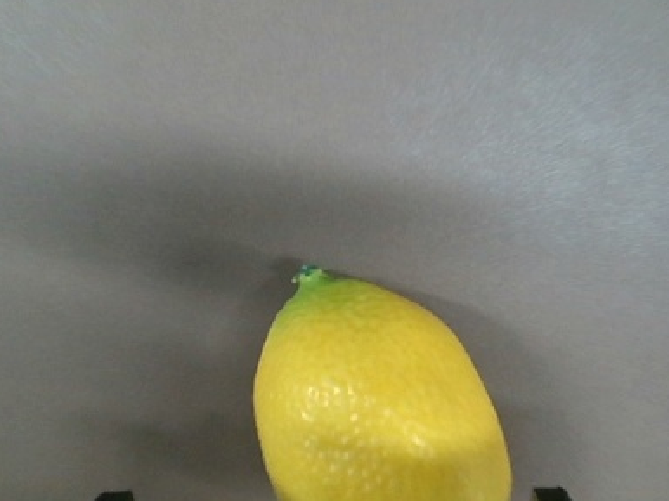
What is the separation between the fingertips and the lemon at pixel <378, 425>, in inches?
1 inch

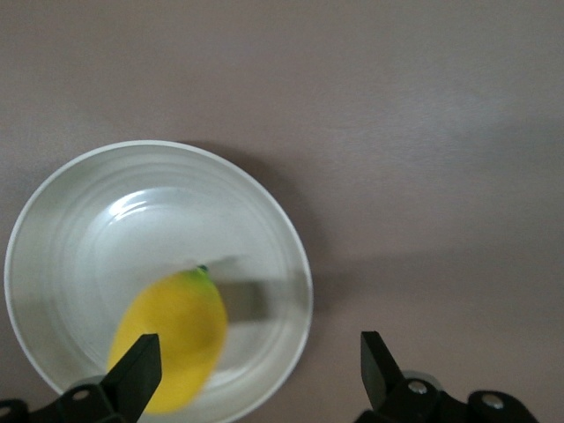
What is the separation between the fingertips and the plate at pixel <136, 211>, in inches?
5 inches

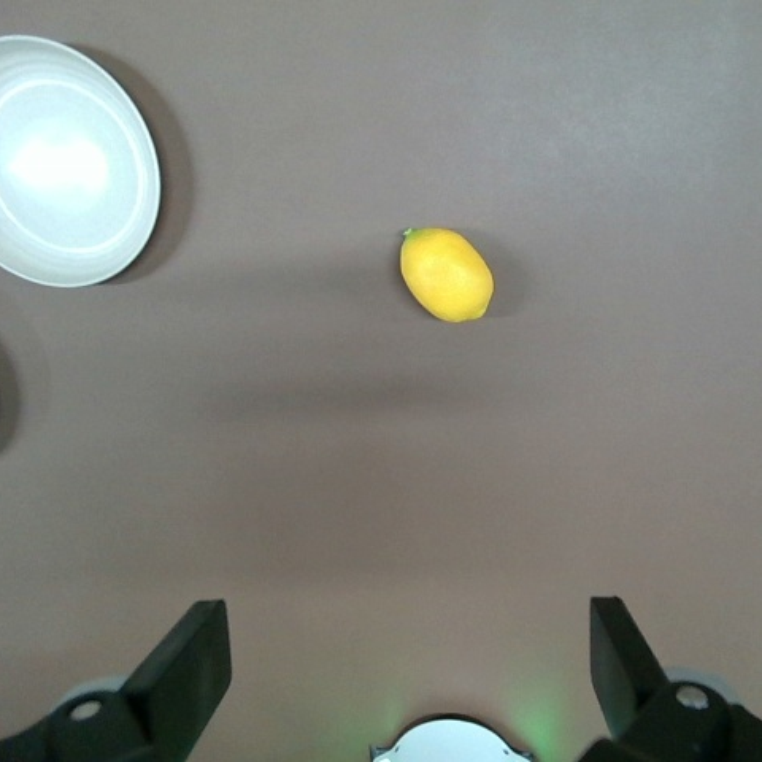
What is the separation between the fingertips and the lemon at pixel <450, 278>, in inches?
14 inches

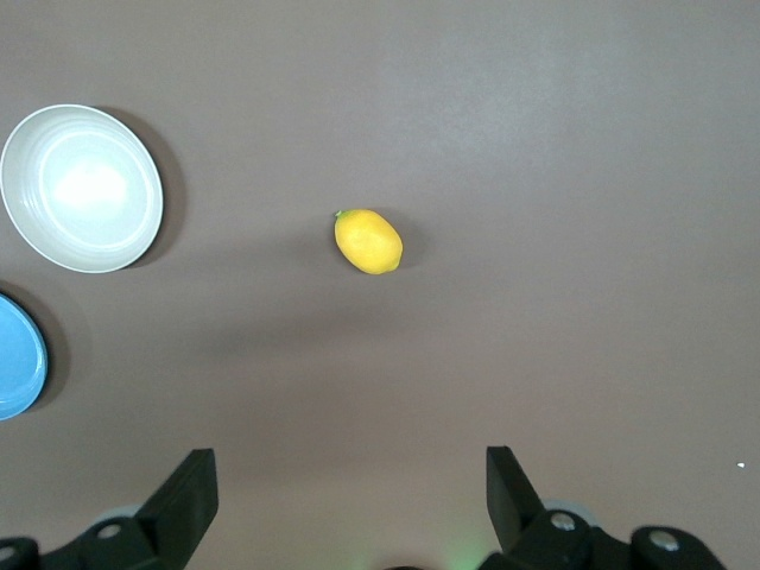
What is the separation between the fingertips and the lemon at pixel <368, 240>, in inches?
14 inches

